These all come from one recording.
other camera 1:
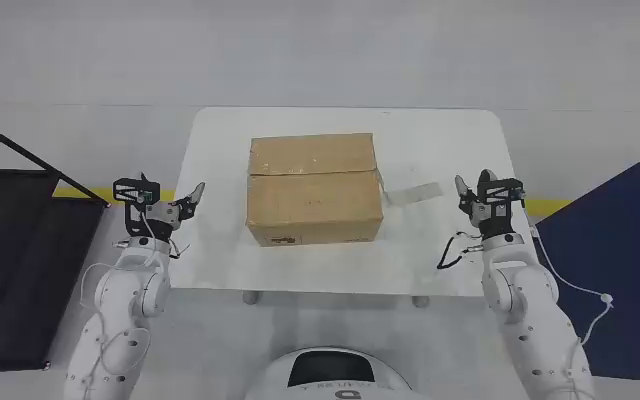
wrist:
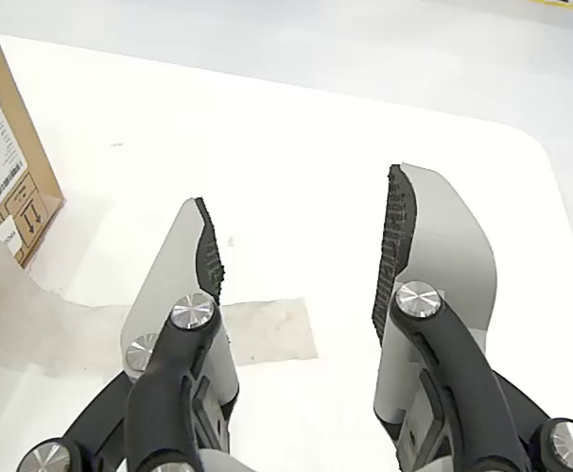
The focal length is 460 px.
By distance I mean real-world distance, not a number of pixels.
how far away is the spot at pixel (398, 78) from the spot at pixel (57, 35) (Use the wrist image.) 1.35 metres or so.
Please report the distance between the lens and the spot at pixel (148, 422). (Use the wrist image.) 0.07 metres, roughly.
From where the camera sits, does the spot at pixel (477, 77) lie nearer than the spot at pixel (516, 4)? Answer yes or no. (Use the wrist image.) Yes
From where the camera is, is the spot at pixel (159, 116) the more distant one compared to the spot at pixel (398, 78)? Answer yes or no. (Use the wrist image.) No
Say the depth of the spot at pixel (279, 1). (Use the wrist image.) I'd estimate 2.10 metres.
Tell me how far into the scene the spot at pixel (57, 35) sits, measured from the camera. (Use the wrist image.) Roughly 1.83 metres.
